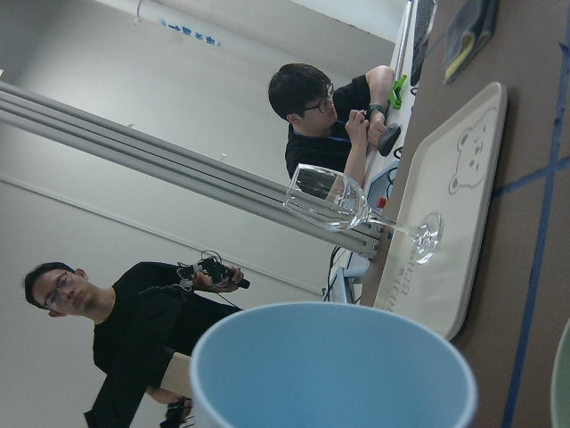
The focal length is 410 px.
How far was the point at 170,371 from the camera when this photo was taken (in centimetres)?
120.1

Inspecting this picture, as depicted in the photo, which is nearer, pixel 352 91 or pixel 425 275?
pixel 425 275

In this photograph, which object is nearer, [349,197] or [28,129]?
[349,197]

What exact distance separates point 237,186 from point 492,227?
41.3 cm

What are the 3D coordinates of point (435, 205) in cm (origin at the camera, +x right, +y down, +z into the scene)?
(20.5, -1.5, 56.8)

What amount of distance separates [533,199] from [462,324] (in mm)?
136

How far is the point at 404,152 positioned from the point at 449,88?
0.485 ft

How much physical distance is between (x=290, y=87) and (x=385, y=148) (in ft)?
1.350

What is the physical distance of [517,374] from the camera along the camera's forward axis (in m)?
0.320

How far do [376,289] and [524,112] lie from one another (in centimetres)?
34.0

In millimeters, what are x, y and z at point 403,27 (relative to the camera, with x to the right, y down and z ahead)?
(465, -743, 1625)

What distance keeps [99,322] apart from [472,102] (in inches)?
61.50

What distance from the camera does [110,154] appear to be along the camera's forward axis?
2.274 feet

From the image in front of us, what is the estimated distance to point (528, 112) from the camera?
1.406ft

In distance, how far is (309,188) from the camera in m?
0.516

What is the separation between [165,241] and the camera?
101.00 inches

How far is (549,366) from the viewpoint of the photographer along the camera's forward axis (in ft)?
0.962

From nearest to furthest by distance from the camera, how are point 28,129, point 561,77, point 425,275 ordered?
point 561,77, point 425,275, point 28,129

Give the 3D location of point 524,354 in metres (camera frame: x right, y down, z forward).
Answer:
(0.185, 0.107, 0.321)

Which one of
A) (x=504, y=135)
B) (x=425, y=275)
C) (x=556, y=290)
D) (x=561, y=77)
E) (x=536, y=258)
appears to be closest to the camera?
(x=556, y=290)

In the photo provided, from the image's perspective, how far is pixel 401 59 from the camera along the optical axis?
147.0 centimetres

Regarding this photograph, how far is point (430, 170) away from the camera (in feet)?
2.061
